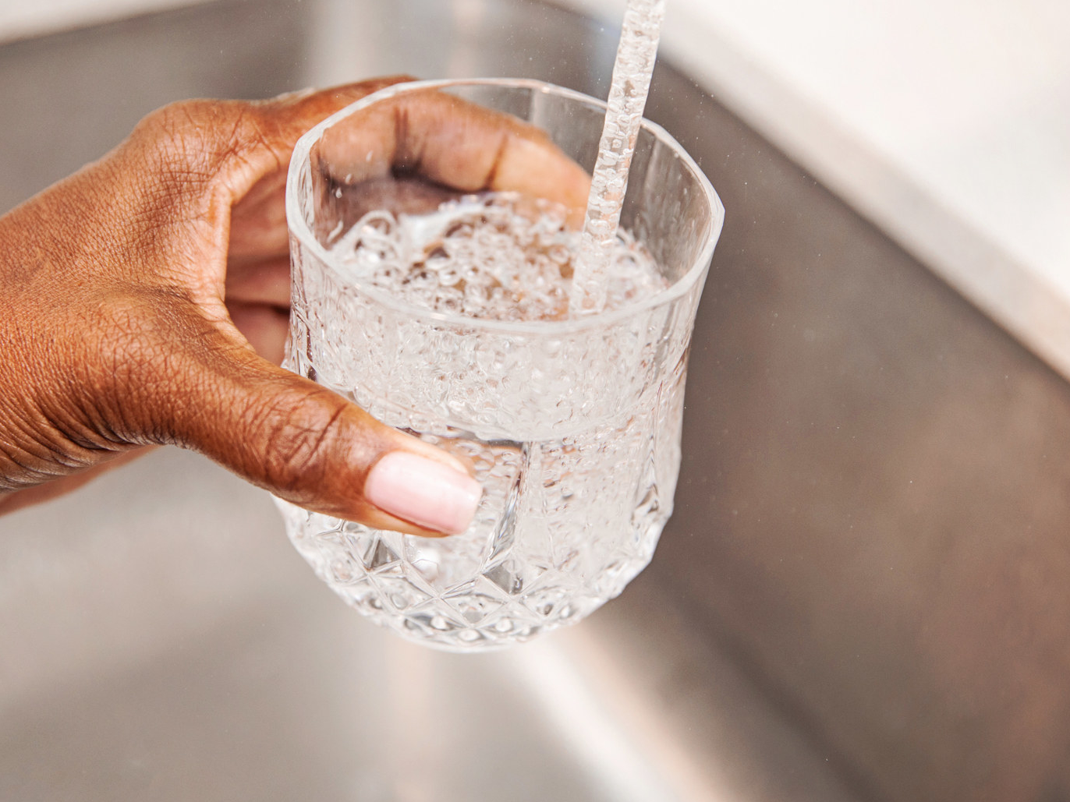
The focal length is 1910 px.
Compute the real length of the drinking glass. 10.6 cm
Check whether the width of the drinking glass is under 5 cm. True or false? False
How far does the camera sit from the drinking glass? 33.9 cm
